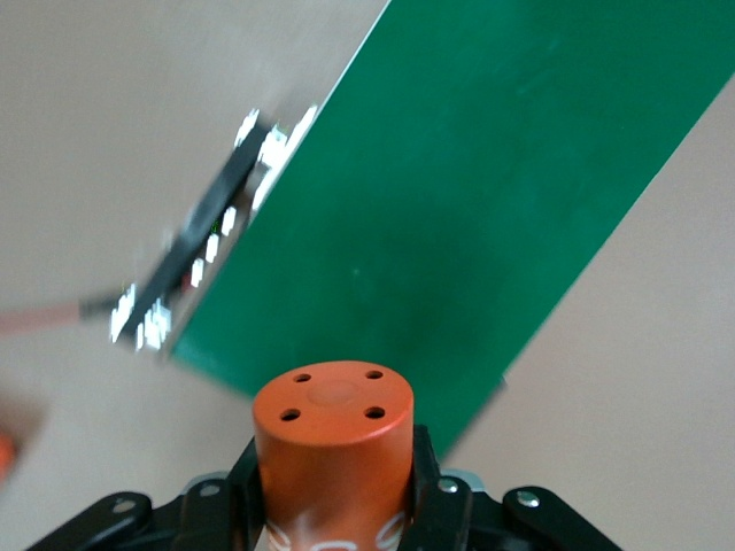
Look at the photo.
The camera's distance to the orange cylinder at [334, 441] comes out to 11 centimetres.
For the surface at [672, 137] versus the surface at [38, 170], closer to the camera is the surface at [672, 137].
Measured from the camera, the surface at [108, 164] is 25 centimetres away.
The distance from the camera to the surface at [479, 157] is 20 centimetres.
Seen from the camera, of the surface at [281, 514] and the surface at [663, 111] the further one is the surface at [663, 111].
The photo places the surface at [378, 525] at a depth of 12 centimetres.
